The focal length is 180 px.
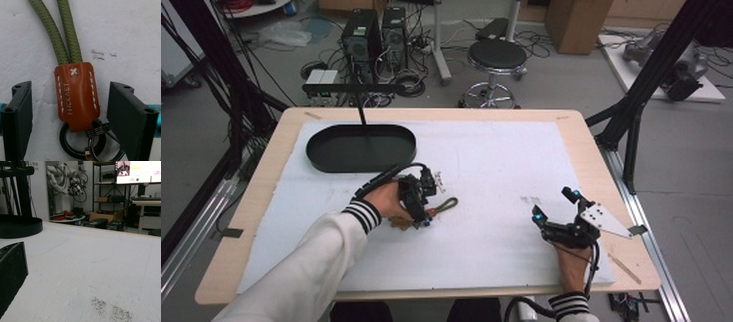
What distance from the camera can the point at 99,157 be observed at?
0.372 ft

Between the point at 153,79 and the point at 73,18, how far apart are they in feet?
0.208

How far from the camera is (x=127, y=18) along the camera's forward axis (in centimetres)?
11.9

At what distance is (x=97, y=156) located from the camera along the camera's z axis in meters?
0.113

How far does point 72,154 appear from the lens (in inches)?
4.25

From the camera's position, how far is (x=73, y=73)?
100 mm

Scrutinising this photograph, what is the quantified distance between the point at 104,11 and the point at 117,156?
3.54 inches

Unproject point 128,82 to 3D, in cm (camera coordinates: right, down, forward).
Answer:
(3.0, 0.2, 11.8)

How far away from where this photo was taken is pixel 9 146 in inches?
2.64

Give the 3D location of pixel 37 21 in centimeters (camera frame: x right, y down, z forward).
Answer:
(-2.7, -3.7, 11.1)

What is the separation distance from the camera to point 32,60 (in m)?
0.110

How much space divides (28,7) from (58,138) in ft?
0.281

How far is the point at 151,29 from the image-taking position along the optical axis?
0.395 ft

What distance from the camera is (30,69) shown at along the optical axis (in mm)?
110

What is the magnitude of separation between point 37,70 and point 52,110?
0.090ft

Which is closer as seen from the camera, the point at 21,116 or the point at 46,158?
the point at 21,116

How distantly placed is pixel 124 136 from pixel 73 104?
0.032 meters

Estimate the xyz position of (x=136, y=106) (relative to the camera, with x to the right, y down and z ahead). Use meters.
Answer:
(0.022, 0.010, 0.073)

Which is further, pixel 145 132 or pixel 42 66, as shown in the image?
pixel 42 66

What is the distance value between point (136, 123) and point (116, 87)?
0.023 meters

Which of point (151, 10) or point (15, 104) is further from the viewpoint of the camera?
point (151, 10)
